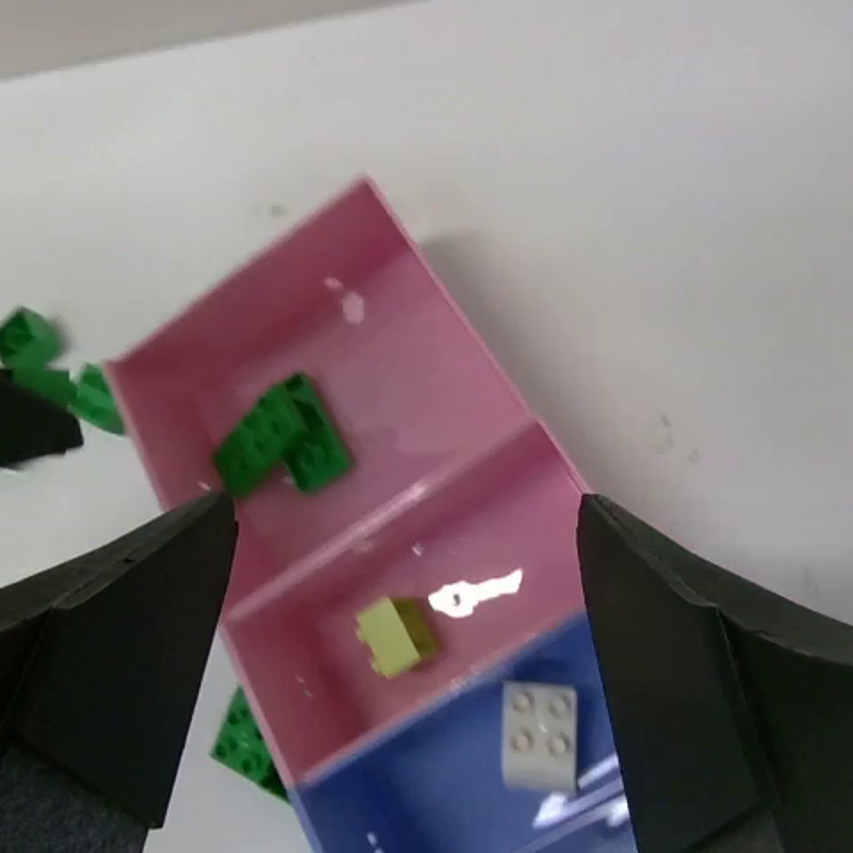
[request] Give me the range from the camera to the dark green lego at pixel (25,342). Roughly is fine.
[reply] ~44 cm
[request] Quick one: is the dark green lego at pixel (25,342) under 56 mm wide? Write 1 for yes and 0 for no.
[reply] 1
